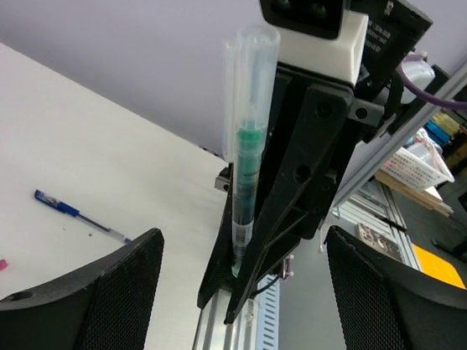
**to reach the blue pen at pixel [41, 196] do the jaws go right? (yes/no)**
no

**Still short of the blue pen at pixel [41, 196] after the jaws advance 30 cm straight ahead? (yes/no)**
no

